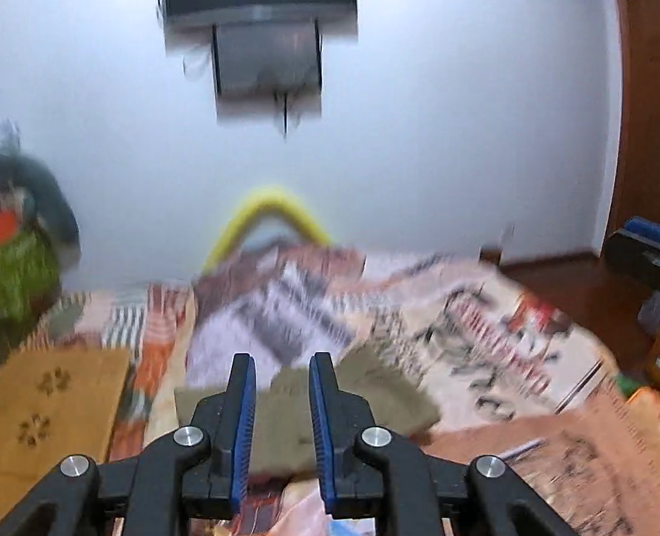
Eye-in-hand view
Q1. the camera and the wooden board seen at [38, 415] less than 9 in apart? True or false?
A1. false

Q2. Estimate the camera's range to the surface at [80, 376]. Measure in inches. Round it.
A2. approximately 23 in

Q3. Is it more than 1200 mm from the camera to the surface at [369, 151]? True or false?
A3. true

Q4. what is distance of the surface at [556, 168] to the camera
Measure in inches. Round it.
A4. approximately 70 in

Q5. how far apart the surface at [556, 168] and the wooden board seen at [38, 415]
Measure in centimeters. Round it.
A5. approximately 238 cm

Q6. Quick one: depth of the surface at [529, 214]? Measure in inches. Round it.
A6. approximately 74 in

